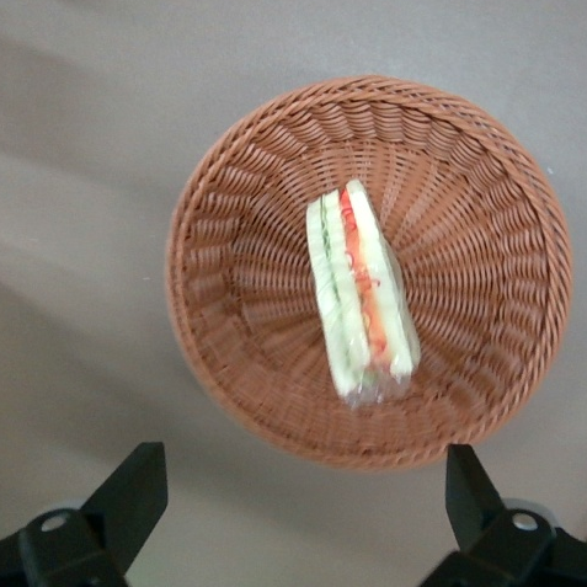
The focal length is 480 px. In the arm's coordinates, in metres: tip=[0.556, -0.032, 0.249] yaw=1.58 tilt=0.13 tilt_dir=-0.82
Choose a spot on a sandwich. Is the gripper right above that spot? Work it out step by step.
Sandwich: pixel (359, 293)
Spot straight below the gripper: (345, 331)
Error right in the picture ~ 0.008 m
Error up in the picture ~ 0.019 m
Picture right, in the arm's axes = (cos(yaw), sin(yaw)) = (cos(1.58), sin(1.58)) = (-0.009, 1.000)
Picture up, in the arm's axes = (-sin(yaw), cos(yaw)) = (-1.000, -0.009)
Move = error right * picture right + error up * picture up = 0.008 * (-0.009, 1.000) + 0.019 * (-1.000, -0.009) = (-0.019, 0.008) m
Goal = tip + move = (0.556, -0.032) + (-0.019, 0.008) = (0.537, -0.024) m
Length of the move = sqrt((-0.019)**2 + 0.008**2) = 0.021 m
Lined up (within 0.02 m)? 0.021 >= 0.02, so no
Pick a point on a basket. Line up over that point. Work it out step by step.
Basket: pixel (490, 367)
Spot straight below the gripper: (345, 331)
Error right in the picture ~ 0.107 m
Error up in the picture ~ -0.059 m
Picture right, in the arm's axes = (cos(yaw), sin(yaw)) = (cos(1.58), sin(1.58)) = (-0.009, 1.000)
Picture up, in the arm's axes = (-sin(yaw), cos(yaw)) = (-1.000, -0.009)
Move = error right * picture right + error up * picture up = 0.107 * (-0.009, 1.000) + (-0.059) * (-1.000, -0.009) = (0.058, 0.108) m
Goal = tip + move = (0.556, -0.032) + (0.058, 0.108) = (0.614, 0.076) m
Length of the move = sqrt(0.058**2 + 0.108**2) = 0.123 m
Lined up to begin with (within 0.02 m)? 0.123 >= 0.02, so no
